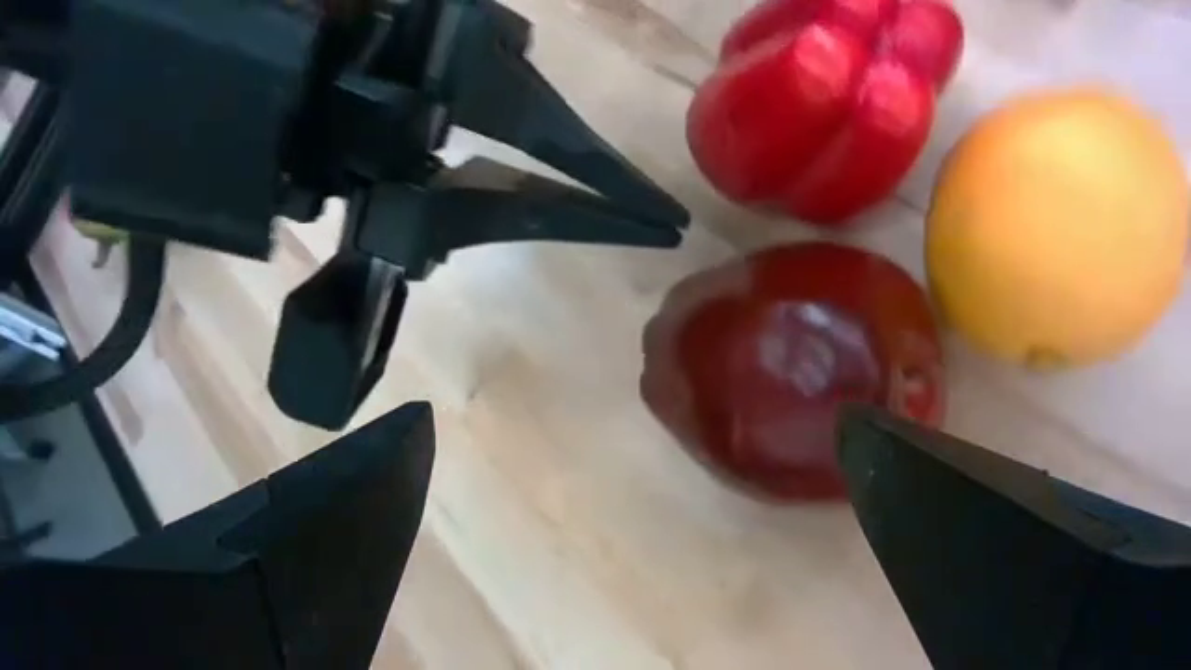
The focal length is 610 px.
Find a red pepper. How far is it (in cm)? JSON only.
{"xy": [812, 108], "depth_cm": 15.6}
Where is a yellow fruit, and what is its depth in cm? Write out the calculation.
Pixel: (1061, 201)
Edge pixels: (1057, 92), (1057, 365)
Span in pixels = 365 - 92 = 273 px
Actual span ~ 6.8 cm
Depth = focal length * actual span / span in pixels = 610 * 6.8 / 273 = 15.2 cm
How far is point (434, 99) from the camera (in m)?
0.150
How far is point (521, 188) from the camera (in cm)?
17.0
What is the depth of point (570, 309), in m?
0.258
